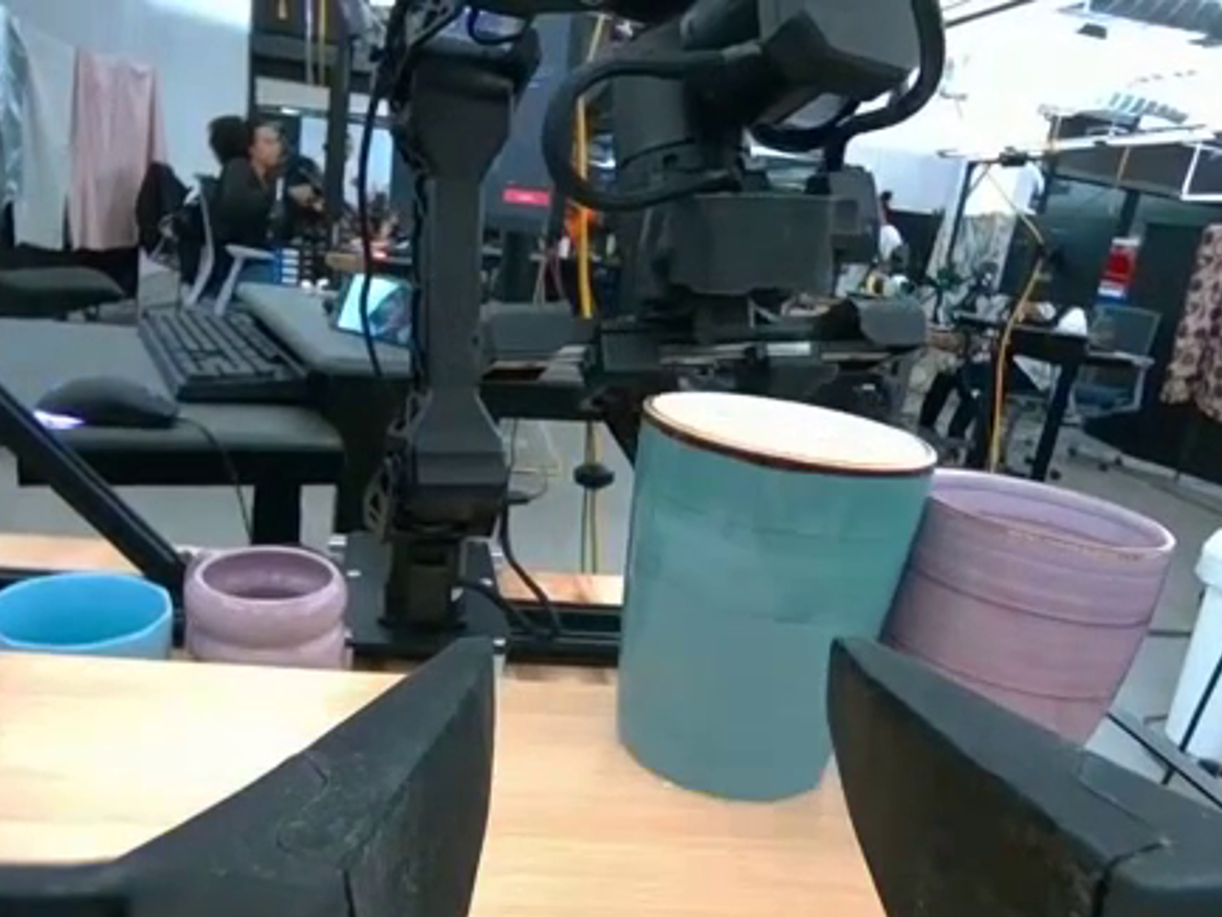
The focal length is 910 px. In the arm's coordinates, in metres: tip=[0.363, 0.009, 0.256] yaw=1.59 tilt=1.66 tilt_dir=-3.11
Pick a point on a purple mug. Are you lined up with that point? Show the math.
Purple mug: at (1017, 613)
Where the gripper would land, going straight down: below the image
Offset right in the image ≈ 0.133 m
Offset up in the image ≈ 0.164 m
Image right, in the arm's axes = (cos(yaw), sin(yaw)) = (cos(1.59), sin(1.59)) = (-0.019, 1.000)
Image up, in the arm's axes = (-sin(yaw), cos(yaw)) = (-1.000, -0.019)
Move = offset right · image right + offset up · image up = 0.133 · (-0.019, 1.000) + 0.164 · (-1.000, -0.019) = (-0.167, 0.130) m
Goal = tip + move = (0.363, 0.009) + (-0.167, 0.130) = (0.196, 0.139) m
Distance to move = √((-0.167)² + 0.130²) = 0.212 m
Lined up (within 0.02 m)? 0.212 ≥ 0.02, so no
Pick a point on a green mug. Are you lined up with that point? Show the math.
Green mug: at (749, 591)
Where the gripper would land, going straight down: below the image
Offset right in the image ≈ 0.047 m
Offset up in the image ≈ 0.161 m
Image right, in the arm's axes = (cos(yaw), sin(yaw)) = (cos(1.59), sin(1.59)) = (-0.019, 1.000)
Image up, in the arm's axes = (-sin(yaw), cos(yaw)) = (-1.000, -0.019)
Move = offset right · image right + offset up · image up = 0.047 · (-0.019, 1.000) + 0.161 · (-1.000, -0.019) = (-0.162, 0.044) m
Goal = tip + move = (0.363, 0.009) + (-0.162, 0.044) = (0.201, 0.053) m
Distance to move = √((-0.162)² + 0.044²) = 0.168 m
Lined up (within 0.02 m)? 0.168 ≥ 0.02, so no
